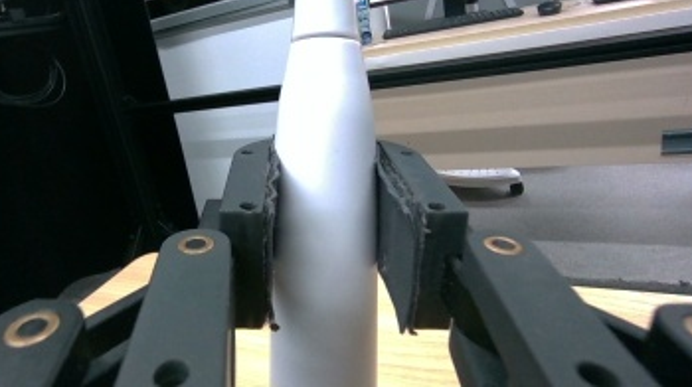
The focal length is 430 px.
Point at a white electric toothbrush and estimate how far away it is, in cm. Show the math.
Location: (321, 170)
Edge pixels: (275, 150), (374, 150)
Apparent size = 374 − 275 = 99 px
Actual size ≈ 2.4 cm
Distance from the camera = focal length × actual size / apparent size = 430 × 2.4 / 99 = 10.4 cm
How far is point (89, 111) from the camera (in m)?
1.393
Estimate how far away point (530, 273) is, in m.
0.063
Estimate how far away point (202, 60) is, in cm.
152.6
